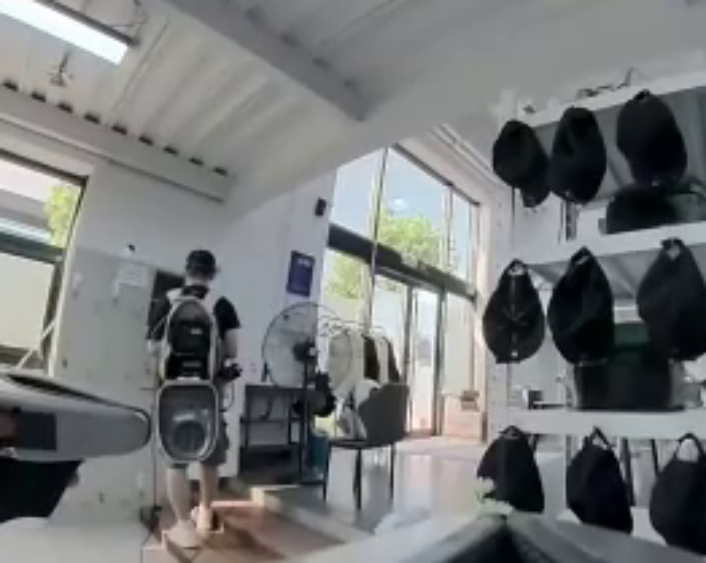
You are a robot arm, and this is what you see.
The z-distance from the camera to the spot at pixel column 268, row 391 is 12.5 ft.
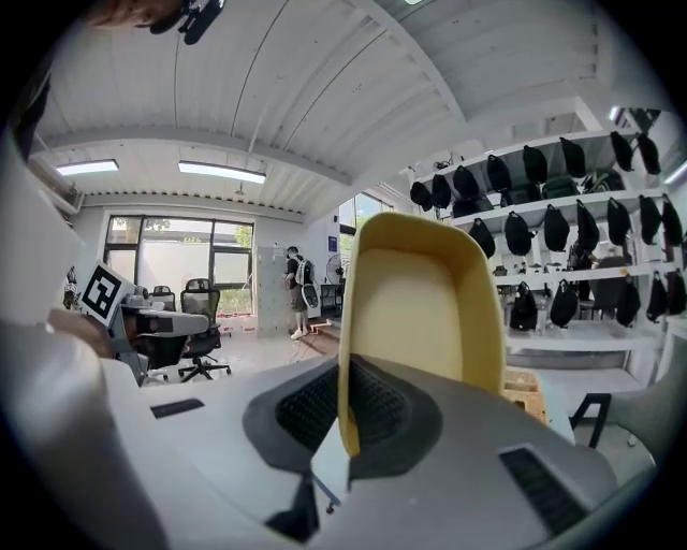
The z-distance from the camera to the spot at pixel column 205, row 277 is 9.1 ft.
